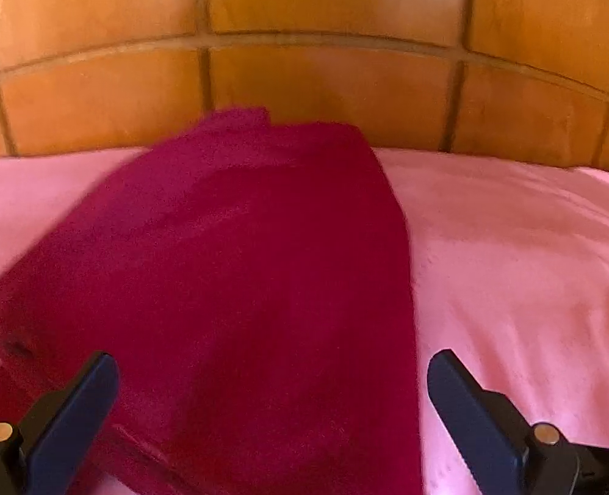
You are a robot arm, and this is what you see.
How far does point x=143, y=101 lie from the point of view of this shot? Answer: 0.542 metres
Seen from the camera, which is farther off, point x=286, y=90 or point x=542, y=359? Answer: Point x=286, y=90
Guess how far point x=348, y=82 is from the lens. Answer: 0.549 metres
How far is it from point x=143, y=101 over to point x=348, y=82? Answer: 0.330 metres
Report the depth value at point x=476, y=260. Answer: 0.373 metres
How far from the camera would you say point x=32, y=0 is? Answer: 0.385 metres
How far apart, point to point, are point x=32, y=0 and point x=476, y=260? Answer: 0.736 metres
